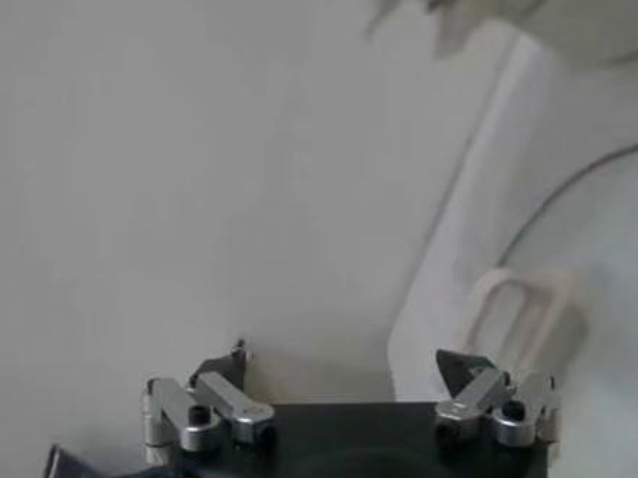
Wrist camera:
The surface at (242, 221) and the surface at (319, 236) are twelve centimetres apart.
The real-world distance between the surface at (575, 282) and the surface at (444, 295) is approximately twenty-nine centimetres.
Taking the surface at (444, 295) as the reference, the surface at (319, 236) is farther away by seventeen centimetres.
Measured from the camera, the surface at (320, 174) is seventy centimetres away.
